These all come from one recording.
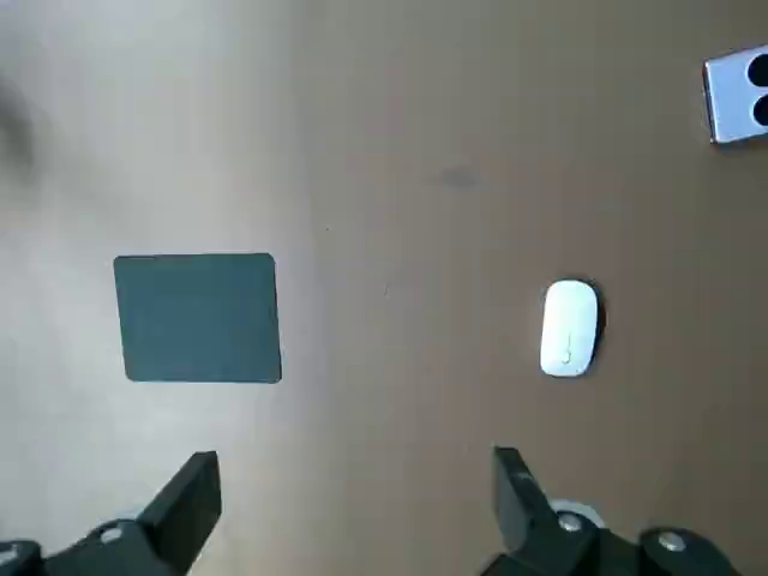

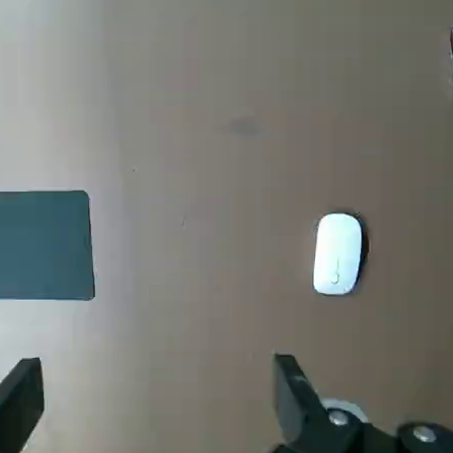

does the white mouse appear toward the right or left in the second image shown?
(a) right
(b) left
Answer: (a) right
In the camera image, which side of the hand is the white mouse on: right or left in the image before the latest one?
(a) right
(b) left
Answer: (a) right
